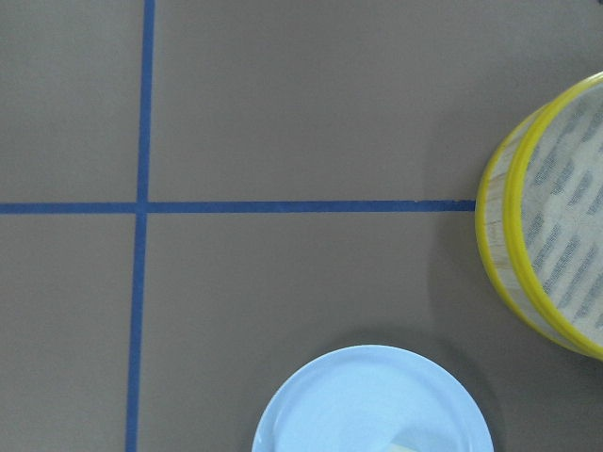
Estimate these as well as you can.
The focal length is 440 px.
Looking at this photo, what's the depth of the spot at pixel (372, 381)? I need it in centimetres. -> 35.7
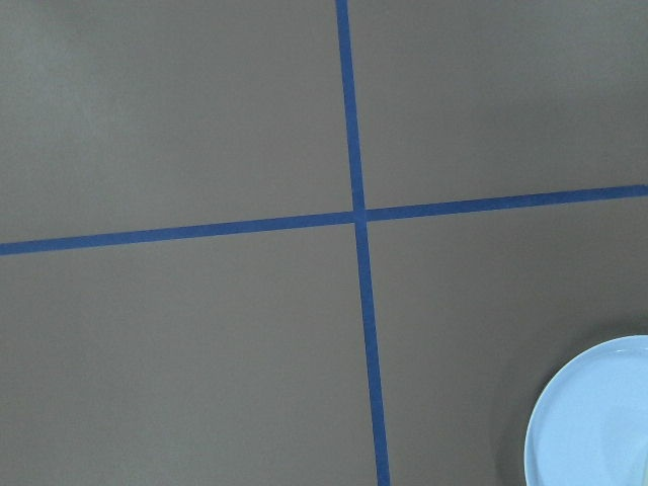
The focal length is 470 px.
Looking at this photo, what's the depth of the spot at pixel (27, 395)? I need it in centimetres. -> 39.2
